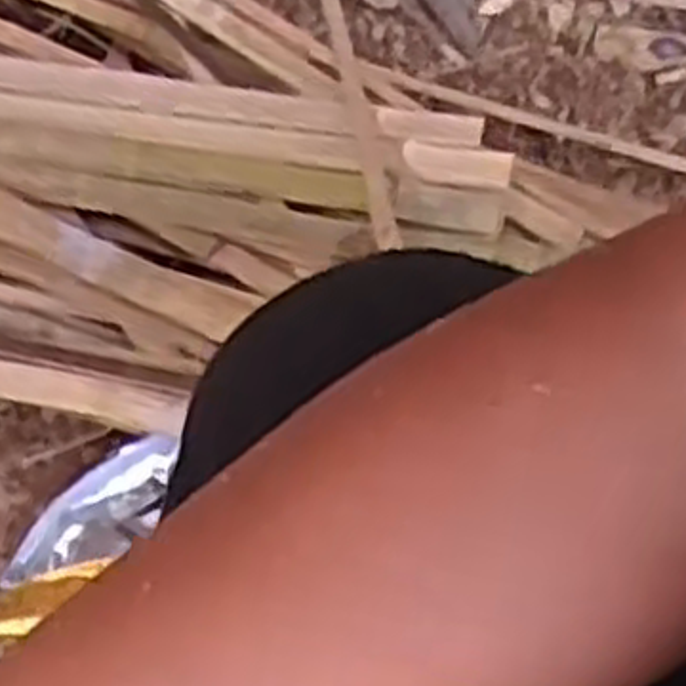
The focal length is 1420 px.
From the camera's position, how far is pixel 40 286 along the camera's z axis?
0.877m

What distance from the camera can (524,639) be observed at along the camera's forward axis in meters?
0.337

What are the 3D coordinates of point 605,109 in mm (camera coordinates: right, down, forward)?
(187, -166, 1013)

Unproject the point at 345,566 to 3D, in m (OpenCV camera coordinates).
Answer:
(0.001, 0.053, 0.333)

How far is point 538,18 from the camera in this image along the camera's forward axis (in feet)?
3.453

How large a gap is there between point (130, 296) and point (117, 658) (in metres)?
0.535

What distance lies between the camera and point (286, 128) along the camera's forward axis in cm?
89.8

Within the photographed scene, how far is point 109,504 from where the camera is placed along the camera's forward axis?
855mm

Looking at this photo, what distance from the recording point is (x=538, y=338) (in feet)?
1.098

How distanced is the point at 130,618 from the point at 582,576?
0.111m

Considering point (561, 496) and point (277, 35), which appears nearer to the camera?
point (561, 496)

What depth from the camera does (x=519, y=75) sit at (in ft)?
3.351

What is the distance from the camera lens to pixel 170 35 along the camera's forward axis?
950mm

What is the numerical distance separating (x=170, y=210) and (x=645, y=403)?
595 mm

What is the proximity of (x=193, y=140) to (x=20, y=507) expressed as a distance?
25.4cm

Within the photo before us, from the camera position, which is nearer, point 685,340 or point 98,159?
point 685,340

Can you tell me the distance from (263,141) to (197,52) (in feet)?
0.289

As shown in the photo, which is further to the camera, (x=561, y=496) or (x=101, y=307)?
(x=101, y=307)

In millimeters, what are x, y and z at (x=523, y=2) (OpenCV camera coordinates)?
(132, -250, 1047)

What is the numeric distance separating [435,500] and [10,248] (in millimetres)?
596

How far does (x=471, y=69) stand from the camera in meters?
1.024
